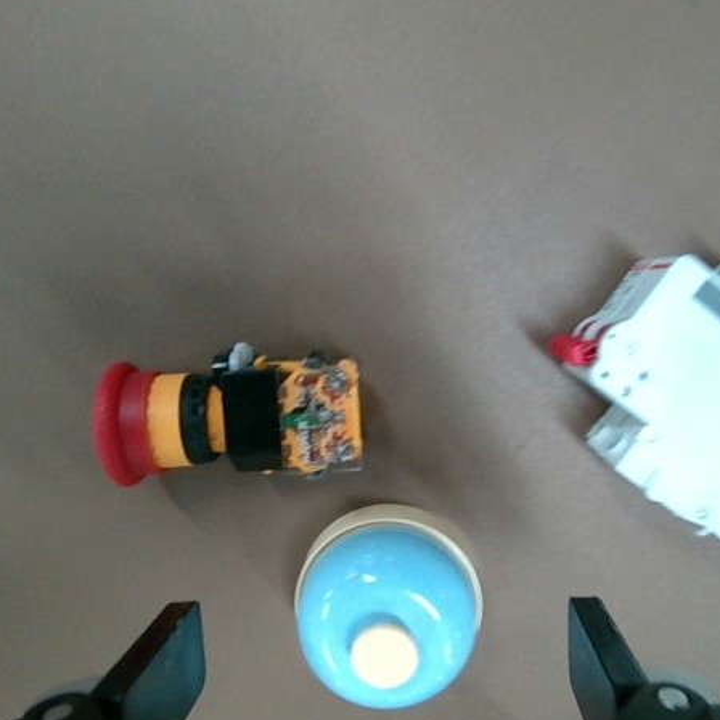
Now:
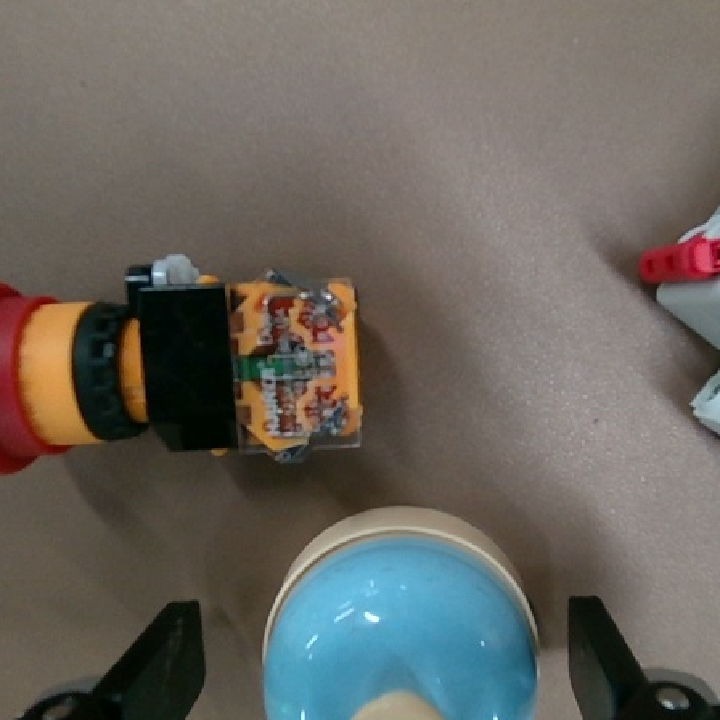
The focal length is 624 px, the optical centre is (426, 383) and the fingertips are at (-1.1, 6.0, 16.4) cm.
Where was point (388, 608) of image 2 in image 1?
[380, 572]
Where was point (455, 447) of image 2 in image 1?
[425, 464]
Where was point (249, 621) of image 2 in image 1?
[284, 582]
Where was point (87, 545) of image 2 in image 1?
[173, 529]
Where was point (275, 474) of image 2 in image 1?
[304, 485]
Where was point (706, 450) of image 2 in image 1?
[596, 467]
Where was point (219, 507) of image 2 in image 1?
[265, 505]
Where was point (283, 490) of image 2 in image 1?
[309, 494]
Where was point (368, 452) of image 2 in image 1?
[367, 469]
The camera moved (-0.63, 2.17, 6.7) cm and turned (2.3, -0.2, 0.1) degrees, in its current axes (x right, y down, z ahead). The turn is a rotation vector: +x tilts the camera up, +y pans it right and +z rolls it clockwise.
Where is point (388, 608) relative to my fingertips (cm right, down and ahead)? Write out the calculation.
Same point in image 1: (380, 572)
Lens distortion: small
Without the rotation = (380, 572) rotated by (-2.3, 0.2, -0.1) degrees = (382, 600)
Shift in y = 600 - 608 = -8 px, too small to triangulate
Estimated depth ≈ 12.2 cm
Right of the camera = (x - centre x) × depth / focal length = (388 - 426) × 12.2 / 624 = -0.7 cm
Down from the camera = (y - centre y) × depth / focal length = (608 - 383) × 12.2 / 624 = 4.4 cm
Offset = (right, down, depth) - fingertips = (-0.7, 4.4, 12.2) - (-1.1, 6.0, 16.4) = (0.4, -1.6, -4.2) cm
Between the fingers? no
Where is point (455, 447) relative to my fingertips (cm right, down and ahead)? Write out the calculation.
Same point in image 1: (425, 464)
Lens distortion: small
Without the rotation = (425, 464) rotated by (-2.3, 0.2, -0.1) degrees = (427, 490)
Shift in y = 490 - 447 = 43 px
Pixels from centre = 490 - 383 = 107 px
Depth = (focal length × move down - pixels from centre × move ahead) / shift = (624 × 2.17 - 107 × 6.7) / 43 = (1354.08 - 716.9) / 43 = 637.18 / 43 = 14.8 cm
Right of the camera = (x - centre x) × depth / focal length = (455 - 426) × 14.8 / 624 = 0.7 cm
Down from the camera = (y - centre y) × depth / focal length = (447 - 383) × 14.8 / 624 = 1.5 cm
Offset = (right, down, depth) - fingertips = (0.7, 1.5, 14.8) - (-1.1, 6.0, 16.4) = (1.8, -4.5, -1.6) cm
Between the fingers? no
